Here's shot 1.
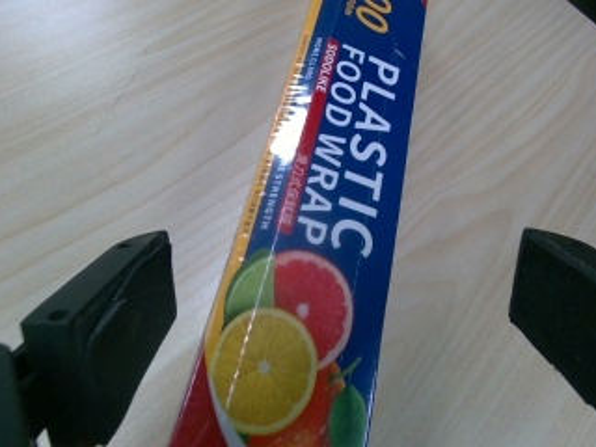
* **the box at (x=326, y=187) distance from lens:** 13.4 cm
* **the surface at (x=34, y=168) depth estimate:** 17.0 cm
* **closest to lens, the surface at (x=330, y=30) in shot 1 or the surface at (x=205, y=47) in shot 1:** the surface at (x=330, y=30) in shot 1
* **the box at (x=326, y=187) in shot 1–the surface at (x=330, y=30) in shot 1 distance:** 7.3 cm
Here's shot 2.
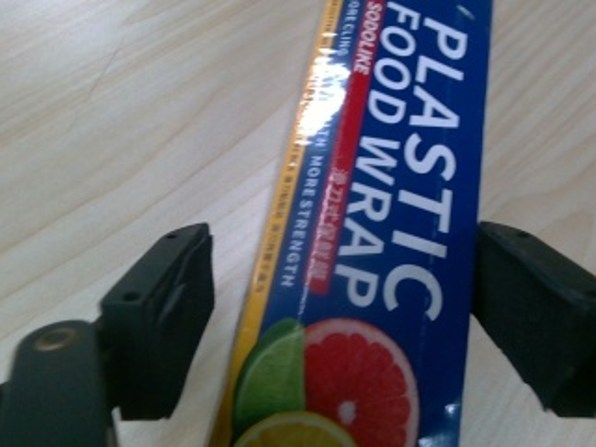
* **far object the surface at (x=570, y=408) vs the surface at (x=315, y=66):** the surface at (x=315, y=66)
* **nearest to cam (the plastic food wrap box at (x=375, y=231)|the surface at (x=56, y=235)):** the plastic food wrap box at (x=375, y=231)
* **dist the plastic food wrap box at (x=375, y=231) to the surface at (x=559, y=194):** 12.0 cm
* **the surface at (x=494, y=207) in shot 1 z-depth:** 20.9 cm
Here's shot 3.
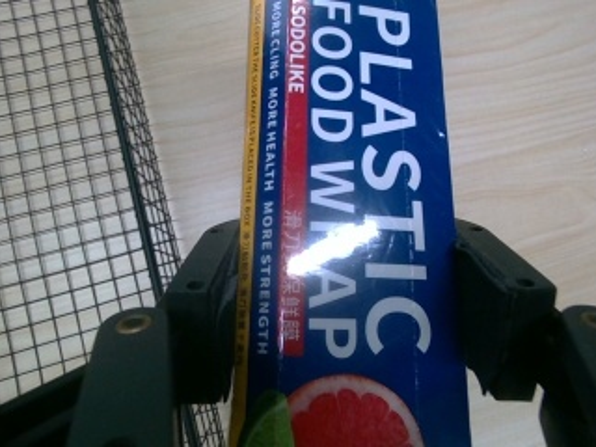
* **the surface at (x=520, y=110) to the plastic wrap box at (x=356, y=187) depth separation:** 19.4 cm
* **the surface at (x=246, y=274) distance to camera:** 8.3 cm
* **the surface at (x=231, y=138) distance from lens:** 26.3 cm
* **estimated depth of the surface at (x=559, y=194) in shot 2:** 16.7 cm
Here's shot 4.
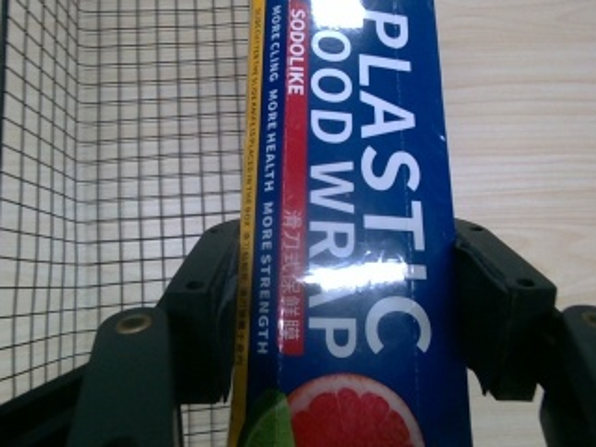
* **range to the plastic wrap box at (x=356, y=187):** 8.7 cm
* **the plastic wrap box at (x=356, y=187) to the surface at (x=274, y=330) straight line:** 3.5 cm
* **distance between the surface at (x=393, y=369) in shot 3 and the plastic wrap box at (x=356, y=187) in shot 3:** 3.8 cm
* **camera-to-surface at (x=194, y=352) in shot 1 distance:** 15.5 cm
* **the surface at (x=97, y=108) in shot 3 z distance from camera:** 25.9 cm
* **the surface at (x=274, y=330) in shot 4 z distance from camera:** 7.7 cm
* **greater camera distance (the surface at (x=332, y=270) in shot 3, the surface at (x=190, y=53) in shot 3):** the surface at (x=190, y=53) in shot 3
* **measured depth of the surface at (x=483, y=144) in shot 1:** 22.5 cm
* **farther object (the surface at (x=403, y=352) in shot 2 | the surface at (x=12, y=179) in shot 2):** the surface at (x=12, y=179) in shot 2
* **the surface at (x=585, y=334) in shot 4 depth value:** 6.2 cm
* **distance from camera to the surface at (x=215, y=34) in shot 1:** 21.8 cm
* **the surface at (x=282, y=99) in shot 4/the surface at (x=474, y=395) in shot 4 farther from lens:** the surface at (x=474, y=395) in shot 4
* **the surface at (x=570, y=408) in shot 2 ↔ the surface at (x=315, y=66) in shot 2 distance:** 9.5 cm
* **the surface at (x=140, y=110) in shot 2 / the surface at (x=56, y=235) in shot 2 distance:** 5.3 cm
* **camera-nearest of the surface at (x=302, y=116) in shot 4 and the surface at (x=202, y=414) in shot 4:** the surface at (x=302, y=116) in shot 4
